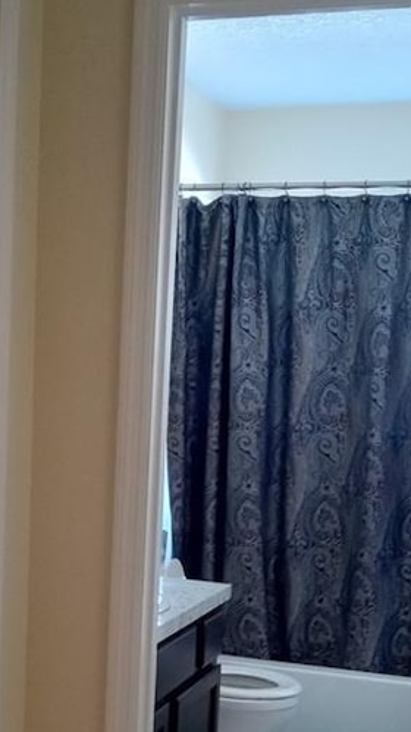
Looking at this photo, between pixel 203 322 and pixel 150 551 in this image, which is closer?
pixel 150 551

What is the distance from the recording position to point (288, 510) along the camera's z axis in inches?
190

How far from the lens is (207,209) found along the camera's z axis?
505cm

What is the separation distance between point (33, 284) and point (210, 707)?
1436 mm

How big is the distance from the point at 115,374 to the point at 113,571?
1.31ft

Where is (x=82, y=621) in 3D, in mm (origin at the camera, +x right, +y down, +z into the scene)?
(-252, 525, 2555)

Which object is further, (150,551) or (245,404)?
(245,404)

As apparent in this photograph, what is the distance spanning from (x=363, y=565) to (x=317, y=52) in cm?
182

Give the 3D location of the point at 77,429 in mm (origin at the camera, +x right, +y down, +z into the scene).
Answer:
(-262, 130, 2569)

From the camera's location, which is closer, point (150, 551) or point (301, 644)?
point (150, 551)

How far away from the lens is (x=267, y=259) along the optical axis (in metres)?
4.96

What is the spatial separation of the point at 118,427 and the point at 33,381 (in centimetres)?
21

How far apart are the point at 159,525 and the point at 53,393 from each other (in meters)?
0.35

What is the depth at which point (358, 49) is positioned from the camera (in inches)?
172

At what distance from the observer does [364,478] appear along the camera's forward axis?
4766 millimetres

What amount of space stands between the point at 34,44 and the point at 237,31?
1651mm

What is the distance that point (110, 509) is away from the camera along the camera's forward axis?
2.54 m

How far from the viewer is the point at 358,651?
15.5ft

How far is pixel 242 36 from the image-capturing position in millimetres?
4180

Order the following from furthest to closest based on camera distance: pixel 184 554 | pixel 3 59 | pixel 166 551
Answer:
pixel 184 554
pixel 166 551
pixel 3 59

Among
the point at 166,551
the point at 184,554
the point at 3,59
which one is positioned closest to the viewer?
the point at 3,59

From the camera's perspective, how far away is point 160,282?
2534 mm

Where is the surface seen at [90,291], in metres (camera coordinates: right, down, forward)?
(-0.23, -0.15, 2.57)
